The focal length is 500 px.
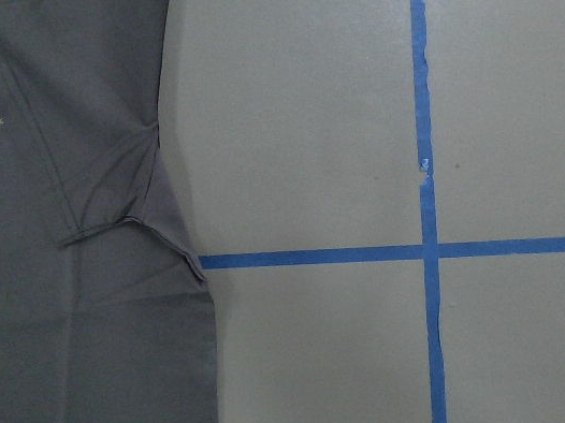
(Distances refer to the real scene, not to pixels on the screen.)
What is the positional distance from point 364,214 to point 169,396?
0.189 m

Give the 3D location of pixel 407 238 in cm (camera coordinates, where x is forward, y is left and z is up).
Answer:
(33.9, -8.6, -1.9)

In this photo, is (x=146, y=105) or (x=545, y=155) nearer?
(x=545, y=155)

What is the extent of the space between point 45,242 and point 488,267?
0.314 metres

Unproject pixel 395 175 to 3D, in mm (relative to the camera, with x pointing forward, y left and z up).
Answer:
(340, -78, 25)

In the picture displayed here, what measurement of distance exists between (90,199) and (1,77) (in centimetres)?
11.5

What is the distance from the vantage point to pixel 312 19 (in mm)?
349

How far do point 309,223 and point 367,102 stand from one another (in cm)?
9.4

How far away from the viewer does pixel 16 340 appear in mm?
369

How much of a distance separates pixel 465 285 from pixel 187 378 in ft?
0.670

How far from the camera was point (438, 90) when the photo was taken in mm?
338

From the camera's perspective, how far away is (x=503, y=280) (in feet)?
1.087

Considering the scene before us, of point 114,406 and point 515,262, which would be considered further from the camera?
point 114,406

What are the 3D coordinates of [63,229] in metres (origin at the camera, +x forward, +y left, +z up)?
(0.362, 0.157, -0.013)

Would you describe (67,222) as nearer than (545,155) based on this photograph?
No

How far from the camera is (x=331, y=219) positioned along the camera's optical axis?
34.5 centimetres

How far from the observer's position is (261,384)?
34.9 centimetres

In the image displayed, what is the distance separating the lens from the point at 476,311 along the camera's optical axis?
0.333 meters

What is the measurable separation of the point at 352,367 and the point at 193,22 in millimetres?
269

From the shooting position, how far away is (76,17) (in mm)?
367

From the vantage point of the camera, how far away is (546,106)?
0.329 metres
